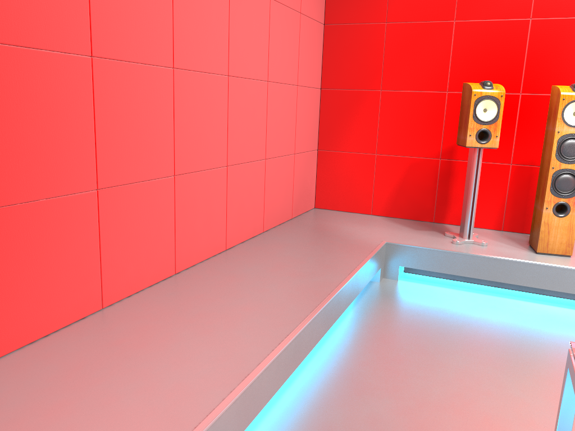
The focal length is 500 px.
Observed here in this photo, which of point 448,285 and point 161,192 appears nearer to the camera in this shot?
point 161,192

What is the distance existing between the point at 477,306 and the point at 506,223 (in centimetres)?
106

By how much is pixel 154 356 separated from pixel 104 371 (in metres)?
0.17

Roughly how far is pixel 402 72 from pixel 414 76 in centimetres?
9

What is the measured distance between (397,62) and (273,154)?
1272 millimetres

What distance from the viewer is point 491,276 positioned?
3058 millimetres

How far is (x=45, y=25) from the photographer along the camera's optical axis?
5.40ft

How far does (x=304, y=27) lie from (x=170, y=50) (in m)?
1.63

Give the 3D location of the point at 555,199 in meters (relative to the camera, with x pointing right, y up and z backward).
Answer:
(1.64, 0.10, -3.05)

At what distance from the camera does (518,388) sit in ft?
6.75

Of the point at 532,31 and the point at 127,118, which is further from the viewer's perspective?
the point at 532,31

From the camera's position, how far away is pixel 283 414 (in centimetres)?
182

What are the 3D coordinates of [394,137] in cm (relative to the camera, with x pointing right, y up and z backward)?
(84, 62, -392)

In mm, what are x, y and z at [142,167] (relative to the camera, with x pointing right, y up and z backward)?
(-633, 210, -2181)

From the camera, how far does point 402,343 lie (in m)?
2.41

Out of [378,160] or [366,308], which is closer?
[366,308]

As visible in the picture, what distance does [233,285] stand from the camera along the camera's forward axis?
7.84ft

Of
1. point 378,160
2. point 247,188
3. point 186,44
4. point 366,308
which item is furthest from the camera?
point 378,160

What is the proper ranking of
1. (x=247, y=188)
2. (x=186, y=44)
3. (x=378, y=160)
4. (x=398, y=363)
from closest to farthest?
1. (x=398, y=363)
2. (x=186, y=44)
3. (x=247, y=188)
4. (x=378, y=160)

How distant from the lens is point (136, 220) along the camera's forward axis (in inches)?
86.0

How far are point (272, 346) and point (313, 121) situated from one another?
2.56 metres

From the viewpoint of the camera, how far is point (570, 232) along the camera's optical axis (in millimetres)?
3067

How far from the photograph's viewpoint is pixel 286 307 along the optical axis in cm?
215
